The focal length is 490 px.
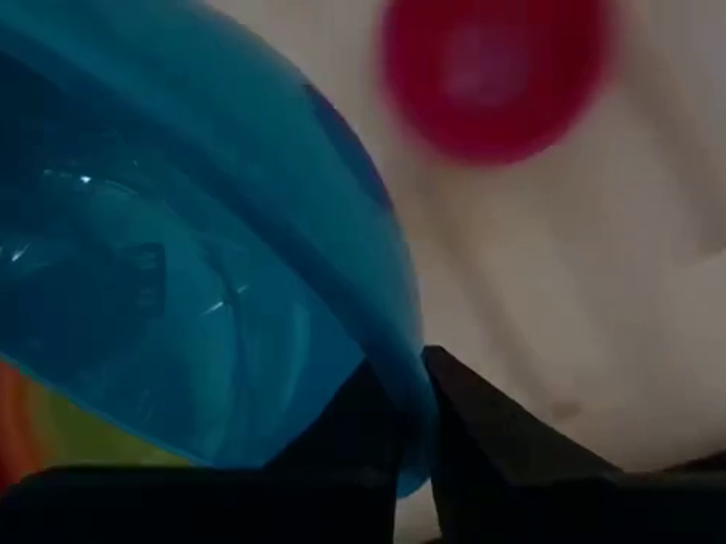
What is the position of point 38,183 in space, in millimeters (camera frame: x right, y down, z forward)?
(-89, -24, 134)

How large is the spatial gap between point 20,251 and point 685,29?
319 mm

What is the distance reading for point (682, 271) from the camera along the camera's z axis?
0.281m

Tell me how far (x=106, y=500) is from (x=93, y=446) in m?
0.343

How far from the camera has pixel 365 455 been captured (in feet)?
0.197

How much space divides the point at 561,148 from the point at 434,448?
25.0 centimetres

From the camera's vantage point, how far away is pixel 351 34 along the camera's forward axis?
0.303 m

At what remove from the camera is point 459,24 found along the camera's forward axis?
0.282 meters

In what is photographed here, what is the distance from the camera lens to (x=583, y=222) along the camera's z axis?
0.953 feet

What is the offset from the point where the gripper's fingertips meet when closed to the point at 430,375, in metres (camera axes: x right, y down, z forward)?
(0.002, 0.000, -0.021)

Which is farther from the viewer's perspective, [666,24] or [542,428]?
[666,24]

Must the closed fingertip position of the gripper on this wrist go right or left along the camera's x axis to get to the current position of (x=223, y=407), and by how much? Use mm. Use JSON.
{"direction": "left", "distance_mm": 54}

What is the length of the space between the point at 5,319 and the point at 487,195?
0.816 feet

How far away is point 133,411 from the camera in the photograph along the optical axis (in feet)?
0.518

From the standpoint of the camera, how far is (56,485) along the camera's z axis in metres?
0.034

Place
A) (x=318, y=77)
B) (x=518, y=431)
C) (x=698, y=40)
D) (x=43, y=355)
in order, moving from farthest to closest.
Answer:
1. (x=318, y=77)
2. (x=698, y=40)
3. (x=43, y=355)
4. (x=518, y=431)

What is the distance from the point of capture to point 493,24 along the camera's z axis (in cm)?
27.7

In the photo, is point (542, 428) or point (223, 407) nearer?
point (542, 428)

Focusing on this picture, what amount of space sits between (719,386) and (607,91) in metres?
0.185

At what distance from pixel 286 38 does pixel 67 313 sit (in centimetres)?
23.6

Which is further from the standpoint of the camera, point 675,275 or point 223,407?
point 675,275

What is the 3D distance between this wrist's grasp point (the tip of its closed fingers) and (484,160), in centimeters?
20.0

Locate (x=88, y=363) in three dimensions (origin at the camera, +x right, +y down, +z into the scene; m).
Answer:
(-0.087, 0.029, 0.154)

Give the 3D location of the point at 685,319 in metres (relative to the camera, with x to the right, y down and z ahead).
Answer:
(0.189, 0.028, 0.286)

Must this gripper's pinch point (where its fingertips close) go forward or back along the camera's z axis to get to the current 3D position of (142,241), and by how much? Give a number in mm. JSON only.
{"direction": "forward", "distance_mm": 33}

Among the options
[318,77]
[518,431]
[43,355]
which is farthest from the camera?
[318,77]

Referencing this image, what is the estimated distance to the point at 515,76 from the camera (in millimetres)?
277
